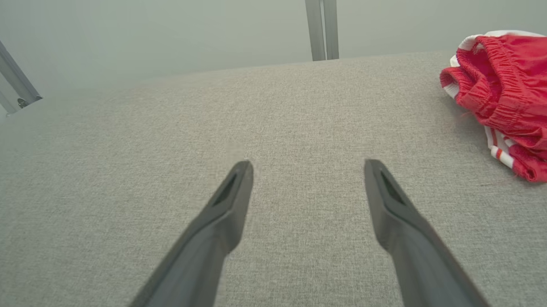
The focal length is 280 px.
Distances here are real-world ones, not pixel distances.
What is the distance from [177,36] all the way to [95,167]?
589mm

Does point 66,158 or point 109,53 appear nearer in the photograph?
point 66,158

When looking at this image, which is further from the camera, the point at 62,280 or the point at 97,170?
the point at 97,170

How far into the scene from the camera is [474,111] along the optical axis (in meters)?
0.225

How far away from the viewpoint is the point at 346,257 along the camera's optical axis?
19.2cm

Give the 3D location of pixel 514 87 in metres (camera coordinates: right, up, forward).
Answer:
(0.188, 0.051, 0.197)

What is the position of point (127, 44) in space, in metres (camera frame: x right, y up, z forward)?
(-0.430, 0.322, 0.841)

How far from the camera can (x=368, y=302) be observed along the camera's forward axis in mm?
172

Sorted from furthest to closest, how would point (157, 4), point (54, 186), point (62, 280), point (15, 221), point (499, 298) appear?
point (157, 4) > point (54, 186) > point (15, 221) > point (62, 280) > point (499, 298)

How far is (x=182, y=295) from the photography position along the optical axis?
6.3 cm

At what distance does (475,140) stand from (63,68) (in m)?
1.143

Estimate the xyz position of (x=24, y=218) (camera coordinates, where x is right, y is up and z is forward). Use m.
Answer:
(-0.250, -0.066, 0.292)

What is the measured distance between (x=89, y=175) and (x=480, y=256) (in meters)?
0.370

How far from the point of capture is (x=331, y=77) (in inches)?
15.38

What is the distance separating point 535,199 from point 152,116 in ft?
1.390

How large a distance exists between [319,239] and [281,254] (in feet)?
0.097

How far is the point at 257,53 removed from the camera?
788mm

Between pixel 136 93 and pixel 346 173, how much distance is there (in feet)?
1.303

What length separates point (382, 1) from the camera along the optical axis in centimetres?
64.6

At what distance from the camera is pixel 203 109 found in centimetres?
37.8

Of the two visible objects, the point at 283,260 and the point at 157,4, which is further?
the point at 157,4

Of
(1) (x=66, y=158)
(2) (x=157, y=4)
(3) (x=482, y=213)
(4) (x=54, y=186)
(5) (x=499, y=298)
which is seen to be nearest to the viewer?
(5) (x=499, y=298)

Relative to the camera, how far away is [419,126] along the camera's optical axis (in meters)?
0.272
